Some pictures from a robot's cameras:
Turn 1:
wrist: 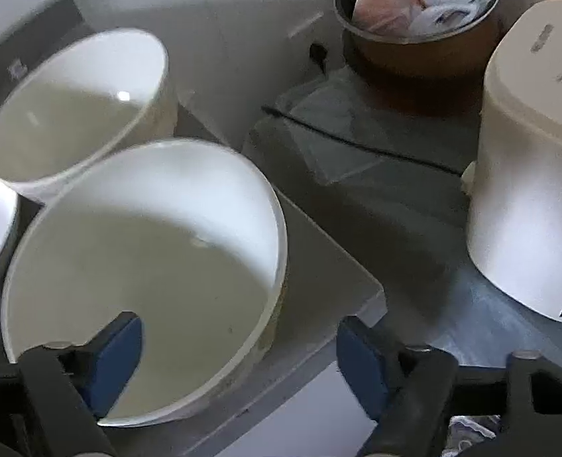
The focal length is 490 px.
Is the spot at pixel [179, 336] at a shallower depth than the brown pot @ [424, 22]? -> yes
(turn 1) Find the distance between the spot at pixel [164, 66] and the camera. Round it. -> approx. 30 cm
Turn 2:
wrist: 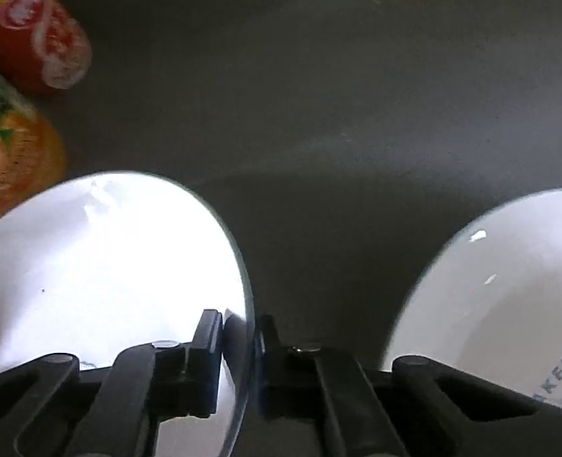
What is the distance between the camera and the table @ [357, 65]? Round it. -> approx. 27 cm
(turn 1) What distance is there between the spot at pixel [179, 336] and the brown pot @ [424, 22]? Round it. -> approx. 48 cm
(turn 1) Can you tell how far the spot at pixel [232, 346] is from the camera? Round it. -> approx. 27 cm
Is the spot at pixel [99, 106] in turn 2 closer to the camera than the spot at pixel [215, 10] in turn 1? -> yes
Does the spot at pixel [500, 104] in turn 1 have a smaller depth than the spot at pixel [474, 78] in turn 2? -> no
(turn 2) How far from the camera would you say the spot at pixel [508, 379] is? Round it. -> approx. 20 cm
